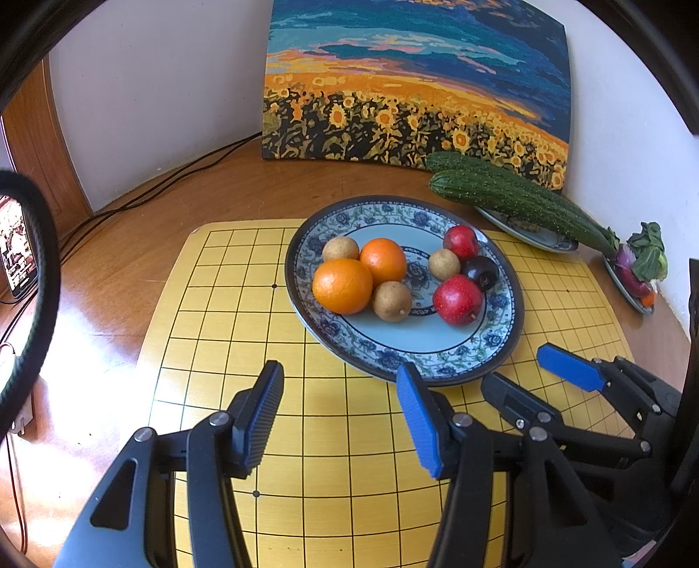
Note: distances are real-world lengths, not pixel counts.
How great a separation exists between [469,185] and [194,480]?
0.902 feet

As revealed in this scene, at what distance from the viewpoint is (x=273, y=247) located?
8.18 inches

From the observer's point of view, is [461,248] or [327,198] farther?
[327,198]

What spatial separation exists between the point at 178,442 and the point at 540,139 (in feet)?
1.69

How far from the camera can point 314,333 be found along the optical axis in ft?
0.45

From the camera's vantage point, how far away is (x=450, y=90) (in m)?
0.26

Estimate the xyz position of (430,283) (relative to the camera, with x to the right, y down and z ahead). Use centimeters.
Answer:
(6.7, -1.0, 18.6)

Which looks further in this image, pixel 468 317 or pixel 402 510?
pixel 468 317

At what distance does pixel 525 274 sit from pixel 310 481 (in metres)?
0.24

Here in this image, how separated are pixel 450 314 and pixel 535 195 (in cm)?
19.1

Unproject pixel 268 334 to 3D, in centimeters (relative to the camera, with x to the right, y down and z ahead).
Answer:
(-4.3, 2.3, 16.0)

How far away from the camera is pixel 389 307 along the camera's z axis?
0.15 metres

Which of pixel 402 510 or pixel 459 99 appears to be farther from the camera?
pixel 459 99

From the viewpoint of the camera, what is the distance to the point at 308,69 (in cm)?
25.4

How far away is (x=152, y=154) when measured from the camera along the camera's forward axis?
290 mm

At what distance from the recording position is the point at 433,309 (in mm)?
171

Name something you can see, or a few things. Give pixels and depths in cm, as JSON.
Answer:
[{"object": "round blue-and-white patterned ceramic plate", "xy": [503, 344], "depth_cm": 14.2}, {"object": "yellow gridded board", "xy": [218, 341], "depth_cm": 15.4}, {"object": "wooden counter", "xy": [144, 227], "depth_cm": 23.6}]

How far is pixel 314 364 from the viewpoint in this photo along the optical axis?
0.15m
